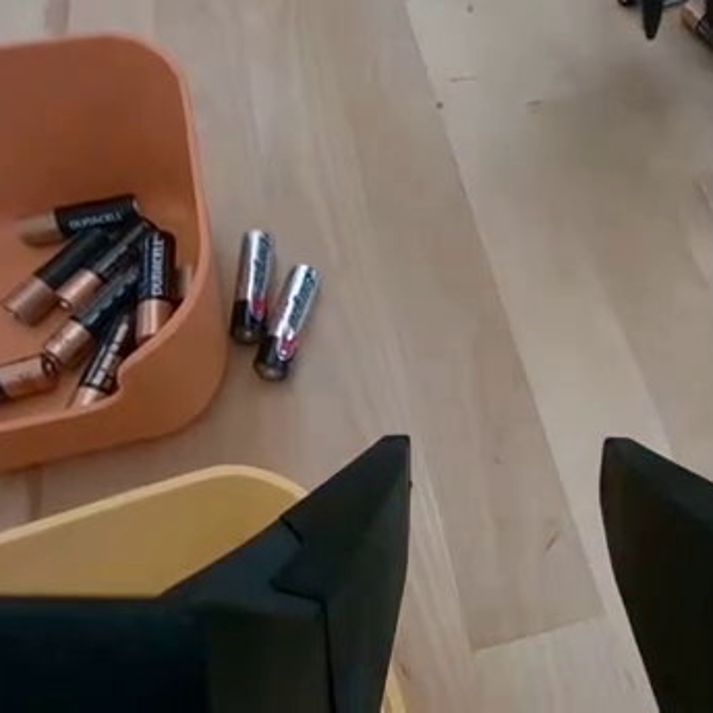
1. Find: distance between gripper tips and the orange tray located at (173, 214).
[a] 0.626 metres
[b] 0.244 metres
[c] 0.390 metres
[b] 0.244 metres
